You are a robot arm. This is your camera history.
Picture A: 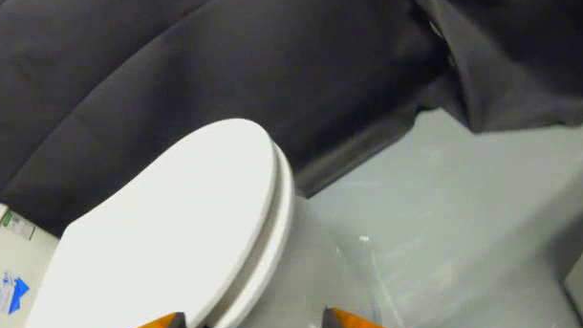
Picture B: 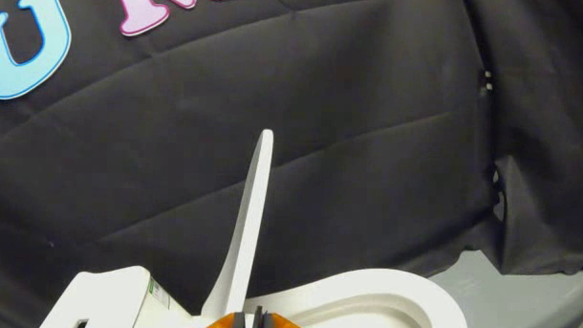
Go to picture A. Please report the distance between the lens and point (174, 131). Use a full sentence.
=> Point (174, 131) sits 682 mm from the camera.
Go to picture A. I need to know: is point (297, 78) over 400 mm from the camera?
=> yes
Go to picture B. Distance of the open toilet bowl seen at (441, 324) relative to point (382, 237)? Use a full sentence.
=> distance from point (382, 237) to the open toilet bowl seen at (441, 324) is roughly 502 mm
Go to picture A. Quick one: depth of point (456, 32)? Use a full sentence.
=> The camera is separated from point (456, 32) by 685 mm.
